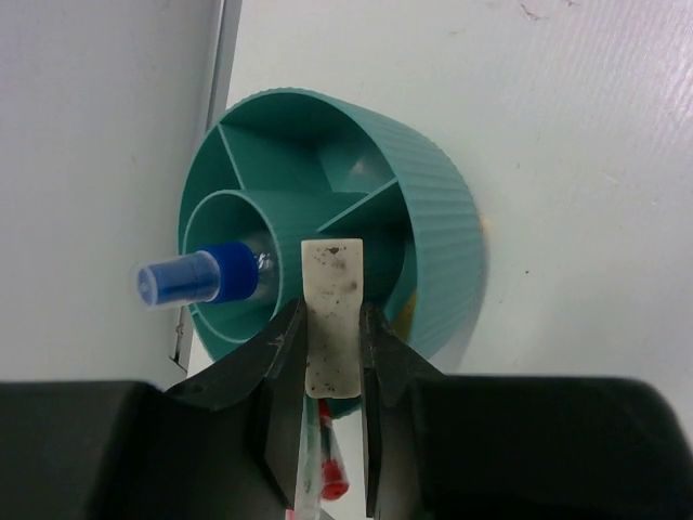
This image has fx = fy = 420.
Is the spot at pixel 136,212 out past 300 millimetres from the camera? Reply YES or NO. YES
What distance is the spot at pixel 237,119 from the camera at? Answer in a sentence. Judging by eye, the spot at pixel 237,119 is 200 millimetres from the camera.
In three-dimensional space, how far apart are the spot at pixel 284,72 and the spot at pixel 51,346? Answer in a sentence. The 3D distance between the spot at pixel 284,72 and the spot at pixel 51,346 comes to 315 millimetres.
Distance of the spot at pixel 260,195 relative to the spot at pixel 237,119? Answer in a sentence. Measured in 3D, the distance from the spot at pixel 237,119 to the spot at pixel 260,195 is 59 millimetres.
